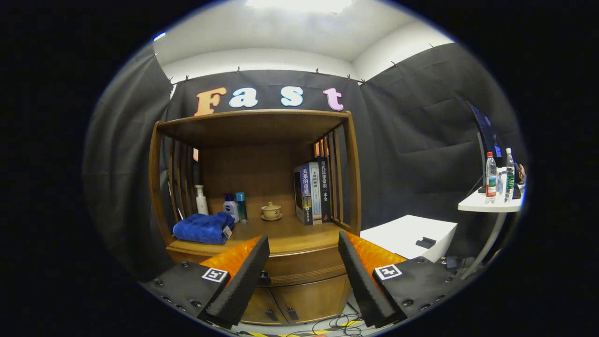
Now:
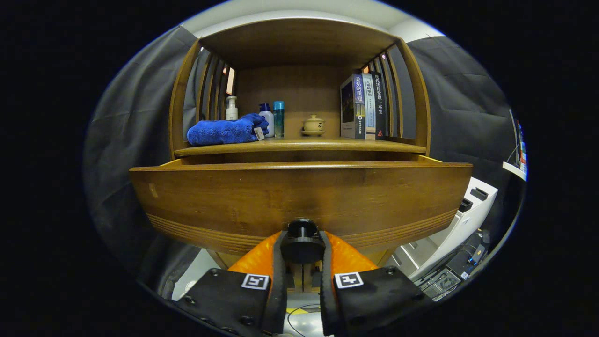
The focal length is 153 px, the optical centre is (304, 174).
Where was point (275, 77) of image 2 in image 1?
[235, 159]
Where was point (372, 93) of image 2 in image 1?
[317, 183]
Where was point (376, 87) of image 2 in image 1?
[322, 175]
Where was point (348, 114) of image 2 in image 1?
[299, 202]
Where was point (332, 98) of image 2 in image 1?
[286, 179]
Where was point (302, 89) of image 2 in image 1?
[259, 172]
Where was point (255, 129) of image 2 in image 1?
[224, 230]
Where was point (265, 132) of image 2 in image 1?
[231, 226]
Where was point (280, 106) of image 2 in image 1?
[241, 198]
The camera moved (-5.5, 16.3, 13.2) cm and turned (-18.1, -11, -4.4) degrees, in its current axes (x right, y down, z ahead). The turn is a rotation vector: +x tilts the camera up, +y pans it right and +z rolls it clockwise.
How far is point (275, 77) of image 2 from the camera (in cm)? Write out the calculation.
Match in image 1: (235, 159)
Lens distortion: too large to triangulate
Estimated depth ≈ 51.0 cm
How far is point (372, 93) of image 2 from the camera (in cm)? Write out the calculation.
Match in image 1: (317, 183)
Lens distortion: too large to triangulate
Estimated depth ≈ 37.4 cm
